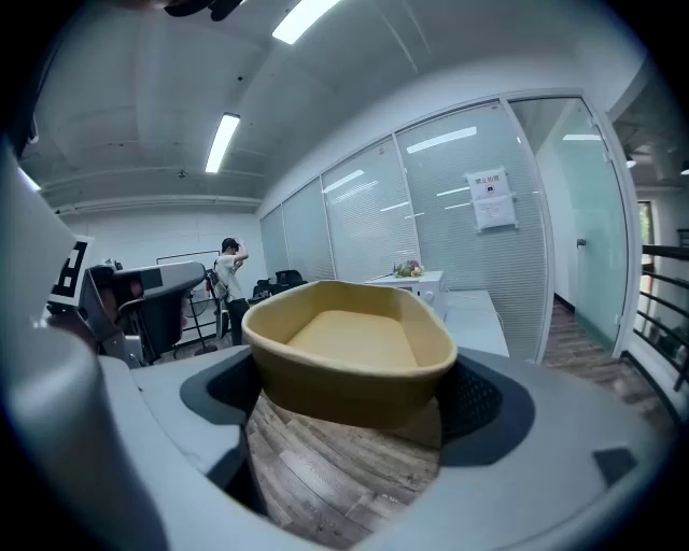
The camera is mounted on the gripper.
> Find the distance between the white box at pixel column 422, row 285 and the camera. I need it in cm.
80.2 centimetres.
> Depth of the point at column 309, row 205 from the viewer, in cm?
254.5 centimetres.
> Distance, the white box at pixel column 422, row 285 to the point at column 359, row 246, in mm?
1313 millimetres.
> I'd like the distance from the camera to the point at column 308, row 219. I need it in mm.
2613 millimetres.
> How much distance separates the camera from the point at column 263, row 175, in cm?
335.4 centimetres.
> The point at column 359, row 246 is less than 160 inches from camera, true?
Yes.
